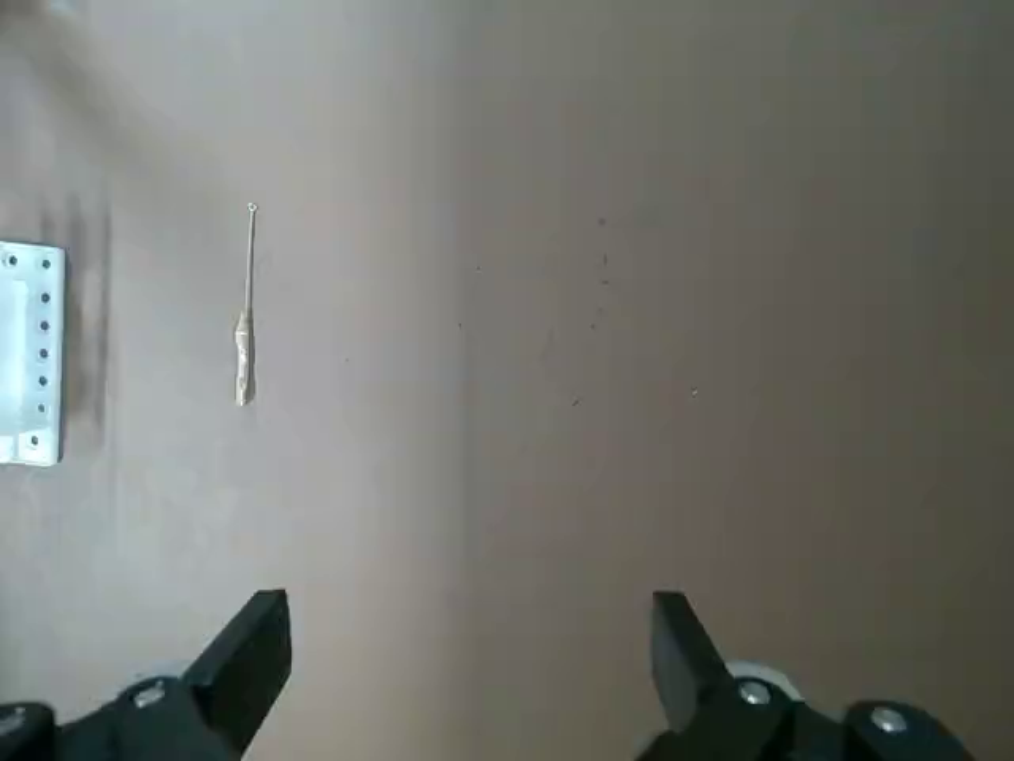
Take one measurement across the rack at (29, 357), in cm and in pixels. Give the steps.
Real size ≈ 21.8 cm
Edges: (33, 244), (33, 465)
Size in pixels = 465 - 244 = 221 px
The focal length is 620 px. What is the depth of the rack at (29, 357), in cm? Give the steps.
Distance from the camera = focal length × real size / size in pixels = 620 × 21.8 / 221 = 61.2 cm
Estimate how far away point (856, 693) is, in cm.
59.7
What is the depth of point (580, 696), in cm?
61.4
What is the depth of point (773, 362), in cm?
57.3
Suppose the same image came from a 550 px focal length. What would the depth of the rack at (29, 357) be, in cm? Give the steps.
Distance from the camera = focal length × real size / size in pixels = 550 × 21.8 / 221 = 54.3 cm
